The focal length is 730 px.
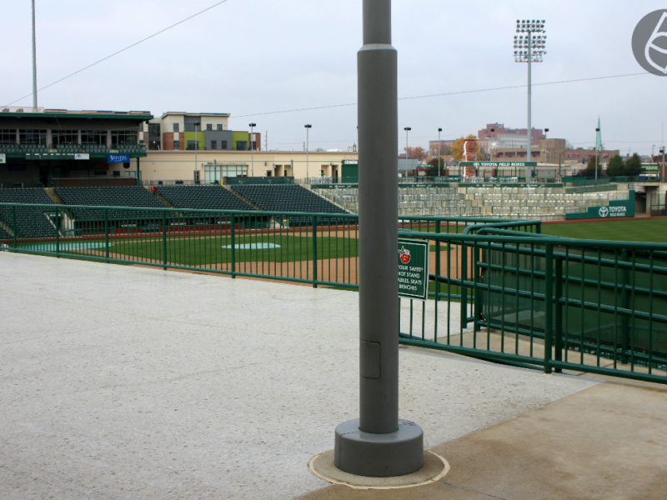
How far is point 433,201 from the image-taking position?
65438 mm

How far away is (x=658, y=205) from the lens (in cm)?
7406

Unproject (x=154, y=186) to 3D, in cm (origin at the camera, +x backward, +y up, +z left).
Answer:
(-6625, 577, 1618)

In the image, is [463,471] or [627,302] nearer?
[463,471]

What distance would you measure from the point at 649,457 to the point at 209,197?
189 feet

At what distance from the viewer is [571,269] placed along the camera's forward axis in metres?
7.02

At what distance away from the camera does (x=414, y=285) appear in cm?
736

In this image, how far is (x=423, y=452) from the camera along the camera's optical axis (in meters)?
4.67

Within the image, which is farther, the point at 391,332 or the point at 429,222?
the point at 429,222

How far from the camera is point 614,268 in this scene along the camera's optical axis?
22.2 feet

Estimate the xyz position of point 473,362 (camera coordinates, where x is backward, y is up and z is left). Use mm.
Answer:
(-7348, -1133, -1409)

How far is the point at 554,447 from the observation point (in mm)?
4812

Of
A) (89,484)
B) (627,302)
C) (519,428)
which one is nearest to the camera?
(89,484)

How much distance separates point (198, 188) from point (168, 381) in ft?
187

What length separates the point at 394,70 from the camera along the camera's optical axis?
14.5 ft

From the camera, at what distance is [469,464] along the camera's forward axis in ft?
14.9

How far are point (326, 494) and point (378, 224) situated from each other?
159 cm

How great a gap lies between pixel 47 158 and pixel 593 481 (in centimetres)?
6498

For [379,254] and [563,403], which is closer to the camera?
[379,254]

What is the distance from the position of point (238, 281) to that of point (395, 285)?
9.20 m

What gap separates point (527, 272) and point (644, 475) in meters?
3.24

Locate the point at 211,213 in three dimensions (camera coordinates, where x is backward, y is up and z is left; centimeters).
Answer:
(-1463, 72, 244)

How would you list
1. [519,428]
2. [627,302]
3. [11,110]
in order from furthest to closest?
[11,110] → [627,302] → [519,428]
